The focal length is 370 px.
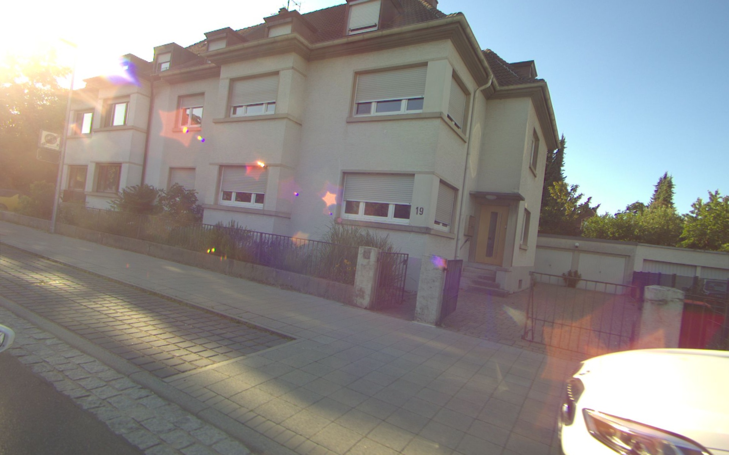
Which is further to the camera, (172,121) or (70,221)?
(172,121)

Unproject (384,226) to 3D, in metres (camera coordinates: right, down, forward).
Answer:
(0.53, -0.30, 10.59)

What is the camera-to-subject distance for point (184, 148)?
51.5 ft

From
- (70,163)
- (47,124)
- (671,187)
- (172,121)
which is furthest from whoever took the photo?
(671,187)

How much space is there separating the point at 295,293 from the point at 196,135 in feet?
33.5

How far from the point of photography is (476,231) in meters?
13.7

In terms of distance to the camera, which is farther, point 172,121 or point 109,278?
point 172,121

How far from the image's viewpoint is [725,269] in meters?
18.5

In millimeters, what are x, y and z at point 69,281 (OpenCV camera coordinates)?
(-5717, 806, 7221)

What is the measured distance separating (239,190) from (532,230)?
40.9 ft

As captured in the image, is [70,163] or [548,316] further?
[70,163]

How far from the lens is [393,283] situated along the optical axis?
875 centimetres

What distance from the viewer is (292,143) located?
1225 cm

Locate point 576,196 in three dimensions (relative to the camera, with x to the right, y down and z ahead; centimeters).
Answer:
(1956, -364, 3491)

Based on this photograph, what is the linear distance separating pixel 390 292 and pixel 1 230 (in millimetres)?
15003

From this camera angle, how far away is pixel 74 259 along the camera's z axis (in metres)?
9.39

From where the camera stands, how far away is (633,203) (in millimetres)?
41010

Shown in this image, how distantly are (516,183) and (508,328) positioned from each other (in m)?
7.05

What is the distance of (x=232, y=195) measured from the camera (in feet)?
43.4

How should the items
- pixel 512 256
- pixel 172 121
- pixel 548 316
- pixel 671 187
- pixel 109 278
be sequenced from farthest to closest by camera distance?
pixel 671 187 > pixel 172 121 > pixel 512 256 > pixel 548 316 > pixel 109 278

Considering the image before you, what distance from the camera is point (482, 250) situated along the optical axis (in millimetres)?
13780

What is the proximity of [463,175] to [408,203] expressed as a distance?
9.10 ft

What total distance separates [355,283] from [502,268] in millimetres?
6414
